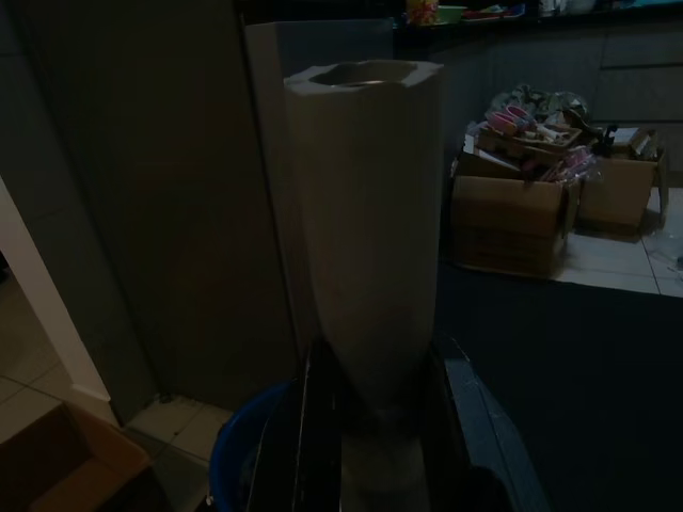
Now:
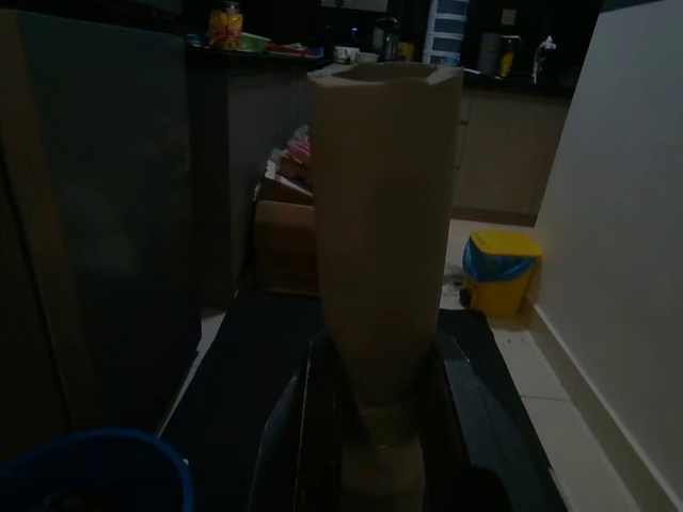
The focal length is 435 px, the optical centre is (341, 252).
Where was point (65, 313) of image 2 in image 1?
[299, 277]
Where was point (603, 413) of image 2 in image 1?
out of view
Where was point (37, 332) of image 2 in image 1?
[279, 291]
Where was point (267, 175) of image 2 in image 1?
[465, 149]
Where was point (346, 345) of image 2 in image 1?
on the gripper
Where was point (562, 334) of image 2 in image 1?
out of view
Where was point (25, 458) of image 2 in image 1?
[273, 391]
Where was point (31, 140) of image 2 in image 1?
[278, 130]
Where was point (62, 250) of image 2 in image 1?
[298, 223]
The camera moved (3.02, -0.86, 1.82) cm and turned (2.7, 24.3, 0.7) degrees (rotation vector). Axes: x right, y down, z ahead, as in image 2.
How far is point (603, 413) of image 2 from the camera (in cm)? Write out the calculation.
Same point in image 1: out of view, so can't triangulate
Estimated depth ≈ 100.3 cm
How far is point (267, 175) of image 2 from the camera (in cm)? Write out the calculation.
Same point in image 1: (465, 149)
Lens distortion: small
Without the rotation = (465, 149) rotated by (-2.7, -24.3, -0.7) degrees = (275, 173)
Disparity in x = 275 - 267 = 8 px, too small to triangulate
Estimated depth ≈ 149.9 cm
